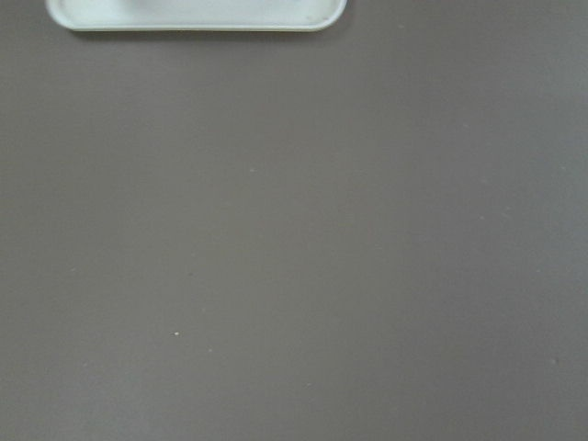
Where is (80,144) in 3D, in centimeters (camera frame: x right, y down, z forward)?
(-22.0, -8.1, 43.9)

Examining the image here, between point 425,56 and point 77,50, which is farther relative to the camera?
point 77,50

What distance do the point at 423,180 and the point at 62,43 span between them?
0.396 m

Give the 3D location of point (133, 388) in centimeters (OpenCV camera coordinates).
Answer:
(-16.0, 16.4, 42.4)

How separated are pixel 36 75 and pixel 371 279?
405mm

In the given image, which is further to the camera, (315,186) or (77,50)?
(77,50)

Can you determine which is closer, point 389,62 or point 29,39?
point 389,62

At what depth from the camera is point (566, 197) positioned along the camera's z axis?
0.390 metres

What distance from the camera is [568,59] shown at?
395 millimetres

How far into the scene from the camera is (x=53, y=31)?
1.465 ft

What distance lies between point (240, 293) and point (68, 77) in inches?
11.29

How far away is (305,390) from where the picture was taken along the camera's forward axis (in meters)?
0.407

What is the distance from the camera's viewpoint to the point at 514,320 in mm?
390

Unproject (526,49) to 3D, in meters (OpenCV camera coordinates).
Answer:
(0.218, -0.163, 0.399)

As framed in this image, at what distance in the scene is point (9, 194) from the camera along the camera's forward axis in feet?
1.461

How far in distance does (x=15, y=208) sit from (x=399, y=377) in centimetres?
42.3

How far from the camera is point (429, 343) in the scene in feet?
1.303

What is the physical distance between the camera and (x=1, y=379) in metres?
0.438

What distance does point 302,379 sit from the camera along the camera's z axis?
407 millimetres

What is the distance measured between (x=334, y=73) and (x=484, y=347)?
29.4cm

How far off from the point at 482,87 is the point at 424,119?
0.062 m
